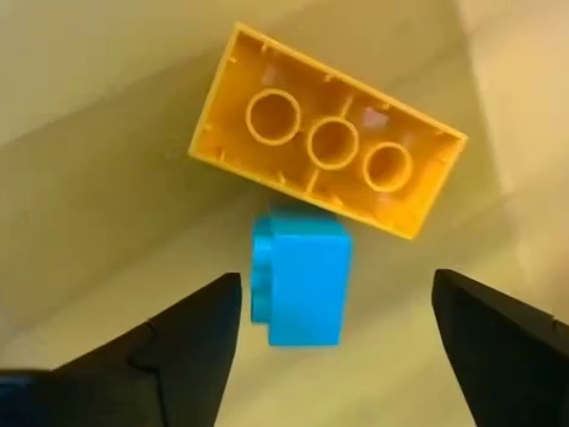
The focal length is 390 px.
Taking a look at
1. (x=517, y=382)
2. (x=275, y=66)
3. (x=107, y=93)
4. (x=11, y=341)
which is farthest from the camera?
(x=11, y=341)

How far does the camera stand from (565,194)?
0.137m

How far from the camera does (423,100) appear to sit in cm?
12.1

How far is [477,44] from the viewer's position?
0.384 ft

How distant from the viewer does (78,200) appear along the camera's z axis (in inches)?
4.72

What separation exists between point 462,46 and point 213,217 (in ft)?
0.306

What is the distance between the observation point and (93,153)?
11.7 centimetres

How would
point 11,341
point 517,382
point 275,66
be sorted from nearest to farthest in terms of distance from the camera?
point 517,382, point 275,66, point 11,341

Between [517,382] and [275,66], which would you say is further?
[275,66]

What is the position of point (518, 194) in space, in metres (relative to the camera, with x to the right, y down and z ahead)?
(0.084, -0.007, 0.135)

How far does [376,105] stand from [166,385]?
0.076m

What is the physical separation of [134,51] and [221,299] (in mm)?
72

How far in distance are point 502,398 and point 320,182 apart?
6.3cm

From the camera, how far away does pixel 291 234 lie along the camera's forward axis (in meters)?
0.095

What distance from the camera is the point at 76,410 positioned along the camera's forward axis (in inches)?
1.68

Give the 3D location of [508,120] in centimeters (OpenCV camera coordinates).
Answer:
(7.4, -3.1, 12.6)

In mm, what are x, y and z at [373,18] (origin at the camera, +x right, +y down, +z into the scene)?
(26, -56, 112)

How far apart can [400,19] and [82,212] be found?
0.111 m

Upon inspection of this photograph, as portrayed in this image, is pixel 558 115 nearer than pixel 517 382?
No

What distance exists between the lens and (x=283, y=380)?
149 mm

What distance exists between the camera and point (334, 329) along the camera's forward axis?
0.339 ft

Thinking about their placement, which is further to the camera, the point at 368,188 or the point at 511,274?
the point at 511,274

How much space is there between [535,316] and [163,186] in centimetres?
10.3
